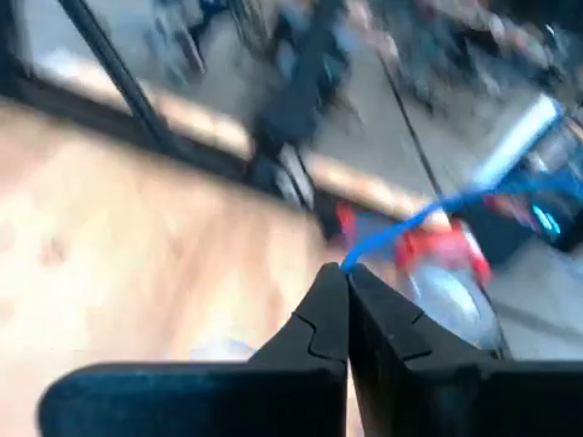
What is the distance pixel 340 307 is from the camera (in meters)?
0.076

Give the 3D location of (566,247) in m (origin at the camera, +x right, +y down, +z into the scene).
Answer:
(2.216, 0.230, 3.054)

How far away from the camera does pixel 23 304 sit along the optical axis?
35.1cm

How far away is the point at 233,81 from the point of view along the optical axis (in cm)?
301.2

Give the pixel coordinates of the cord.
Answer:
[378,240]

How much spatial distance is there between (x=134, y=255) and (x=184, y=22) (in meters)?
2.451

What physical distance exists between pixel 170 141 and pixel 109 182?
108 mm

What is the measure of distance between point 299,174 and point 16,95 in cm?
40.8

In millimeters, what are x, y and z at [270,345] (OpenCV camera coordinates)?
(-3, 20, 62)

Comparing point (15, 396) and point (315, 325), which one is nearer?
point (315, 325)

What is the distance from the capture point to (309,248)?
563 millimetres

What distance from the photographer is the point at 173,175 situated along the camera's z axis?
0.563 metres

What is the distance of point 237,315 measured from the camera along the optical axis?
1.411 ft

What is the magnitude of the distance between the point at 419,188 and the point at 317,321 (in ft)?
10.055

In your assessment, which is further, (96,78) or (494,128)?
(494,128)

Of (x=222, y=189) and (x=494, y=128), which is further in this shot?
(x=494, y=128)

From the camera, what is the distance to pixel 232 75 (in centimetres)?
308.2

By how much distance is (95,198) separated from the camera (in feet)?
1.553
